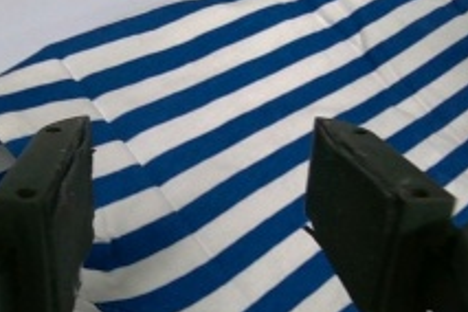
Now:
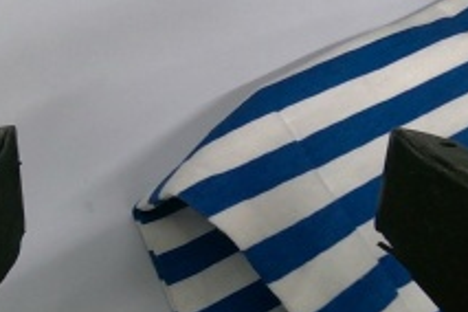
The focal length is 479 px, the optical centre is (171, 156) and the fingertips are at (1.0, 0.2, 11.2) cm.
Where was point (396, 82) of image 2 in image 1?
[165, 39]
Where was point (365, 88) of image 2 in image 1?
[138, 44]
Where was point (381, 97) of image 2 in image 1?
[151, 50]
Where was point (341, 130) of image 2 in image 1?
[115, 73]
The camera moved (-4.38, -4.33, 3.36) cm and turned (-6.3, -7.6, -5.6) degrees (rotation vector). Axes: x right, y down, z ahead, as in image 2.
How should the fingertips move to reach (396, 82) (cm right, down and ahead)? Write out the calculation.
Same point in image 1: (165, 39)
Lens distortion: small
With the camera's turn undone = (165, 39) rotated by (6.3, 7.6, 5.6) degrees = (244, -17)
Shift in x = 244 - 396 = -152 px
Pixels from centre = 244 - 171 = 73 px
Depth = (focal length * move right - pixels from centre * move ahead) / shift = (479 * (-4.38) - 73 * 3.36) / (-152) = (-2098.02 - 245.28) / (-152) = -2343.3 / (-152) = 15.4 cm
Right of the camera = (x - centre x) * depth / focal length = (396 - 171) * 15.4 / 479 = 7.2 cm
Down from the camera = (y - centre y) * depth / focal length = (82 - 156) * 15.4 / 479 = -2.4 cm
From the fingertips = (right, down, depth) - fingertips = (7.2, -2.4, 15.4) - (1.0, 0.2, 11.2) = (6.2, -2.6, 4.2) cm
Between the fingers? no
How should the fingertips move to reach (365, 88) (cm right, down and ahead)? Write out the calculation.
Same point in image 1: (138, 44)
Lens distortion: small
With the camera's turn undone = (138, 44) rotated by (6.3, 7.6, 5.6) degrees = (216, -13)
Shift in x = 216 - 365 = -149 px
Pixels from centre = 216 - 171 = 45 px
Depth = (focal length * move right - pixels from centre * move ahead) / shift = (479 * (-4.38) - 45 * 3.36) / (-149) = (-2098.02 - 151.2) / (-149) = -2249.22 / (-149) = 15.1 cm
Right of the camera = (x - centre x) * depth / focal length = (365 - 171) * 15.1 / 479 = 6.1 cm
Down from the camera = (y - centre y) * depth / focal length = (88 - 156) * 15.1 / 479 = -2.1 cm
From the fingertips = (right, down, depth) - fingertips = (6.1, -2.1, 15.1) - (1.0, 0.2, 11.2) = (5.1, -2.3, 3.9) cm
Between the fingers? no
